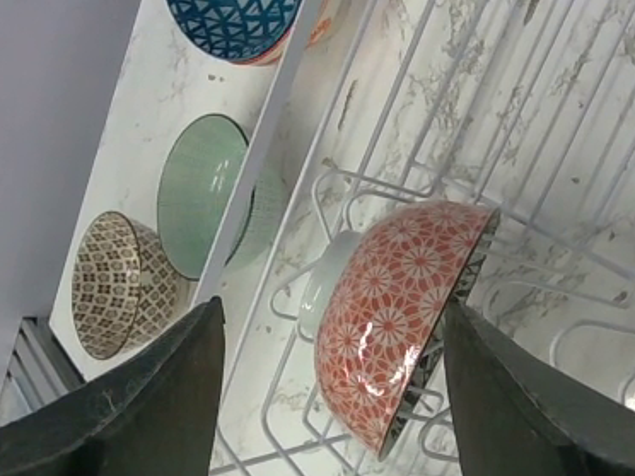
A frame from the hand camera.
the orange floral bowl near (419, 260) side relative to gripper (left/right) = right
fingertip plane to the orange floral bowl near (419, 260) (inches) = 2.6
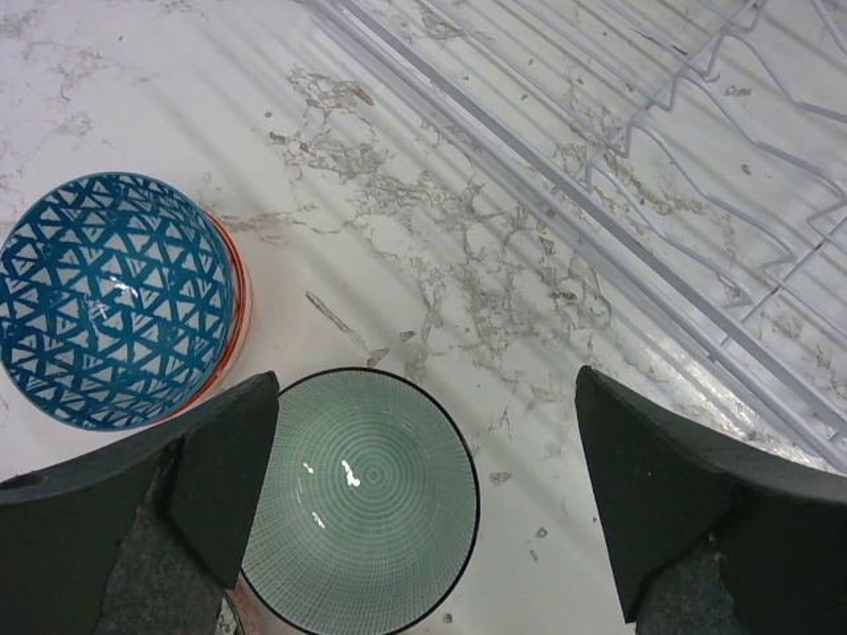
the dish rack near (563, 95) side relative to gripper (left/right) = right
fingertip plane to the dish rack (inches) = 8.3
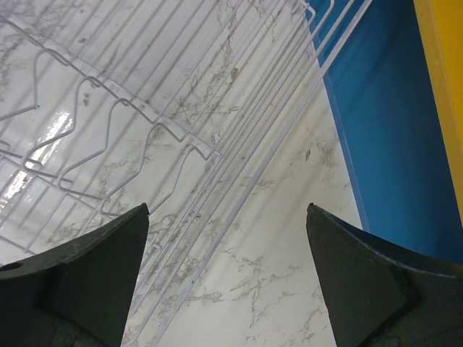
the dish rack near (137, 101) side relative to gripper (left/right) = left
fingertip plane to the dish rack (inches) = 6.5
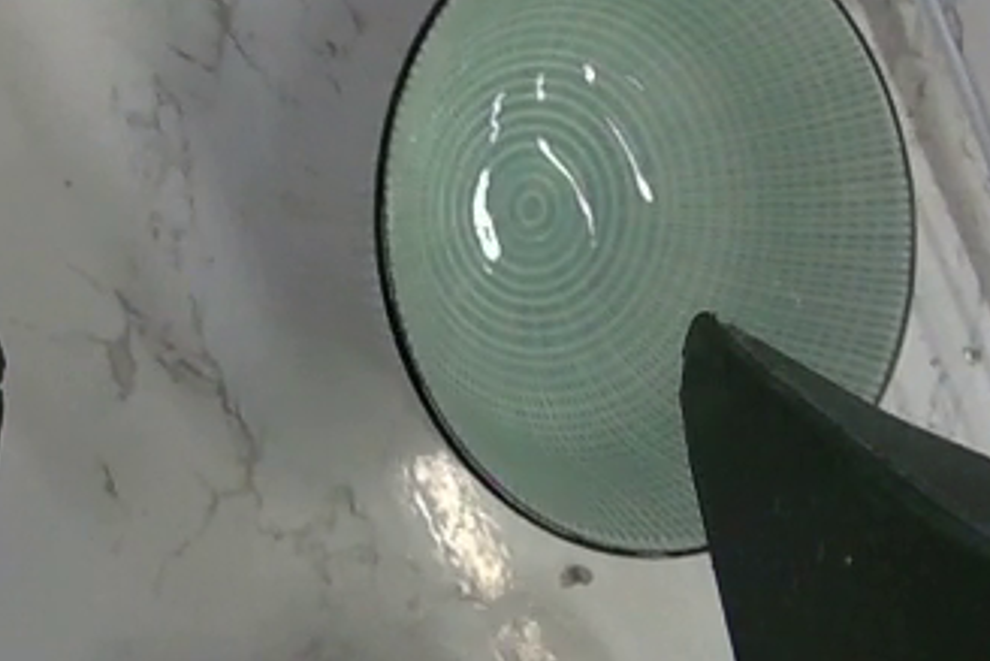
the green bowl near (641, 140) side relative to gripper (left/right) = right
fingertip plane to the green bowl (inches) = 3.4
